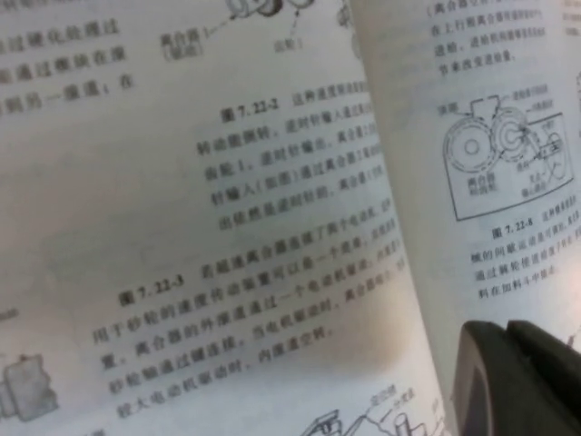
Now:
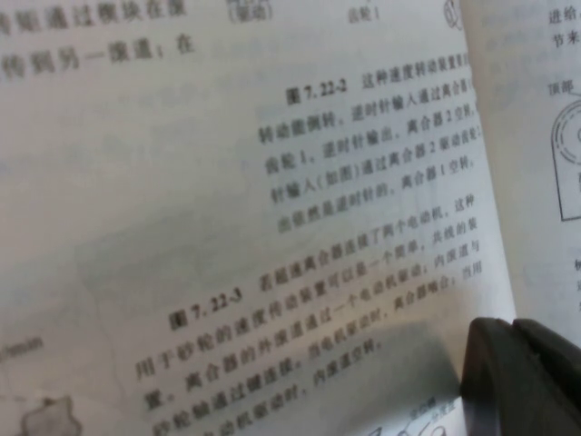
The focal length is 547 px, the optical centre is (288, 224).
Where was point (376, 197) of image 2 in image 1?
[317, 198]
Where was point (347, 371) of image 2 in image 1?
[294, 353]
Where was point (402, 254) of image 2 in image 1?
[345, 250]
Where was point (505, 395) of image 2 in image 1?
on the gripper
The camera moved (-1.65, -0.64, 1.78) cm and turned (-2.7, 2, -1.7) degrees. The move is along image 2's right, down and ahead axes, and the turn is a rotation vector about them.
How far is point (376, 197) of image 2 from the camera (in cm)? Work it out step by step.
Same point in image 1: (317, 198)
Lens distortion: small
With the camera's turn undone = (317, 198) rotated by (2.7, -2, 1.7) degrees = (299, 173)
Shift in x = 299 - 376 = -77 px
Pixels from centre = 299 - 288 = 11 px
Depth = (focal length × move right - pixels from centre × move ahead) / shift = (547 × (-1.65) - 11 × 1.78) / (-77) = (-902.55 - 19.58) / (-77) = -922.13 / (-77) = 12.0 cm
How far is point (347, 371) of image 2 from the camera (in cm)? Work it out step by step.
Same point in image 1: (294, 353)
Lens distortion: small
With the camera's turn undone = (294, 353) rotated by (2.7, -2, 1.7) degrees = (272, 326)
Shift in x = 272 - 347 = -75 px
Pixels from centre = 272 - 288 = -16 px
Depth = (focal length × move right - pixels from centre × move ahead) / shift = (547 × (-1.65) - (-16) × 1.78) / (-75) = (-902.55 - (-28.48)) / (-75) = -874.07 / (-75) = 11.7 cm
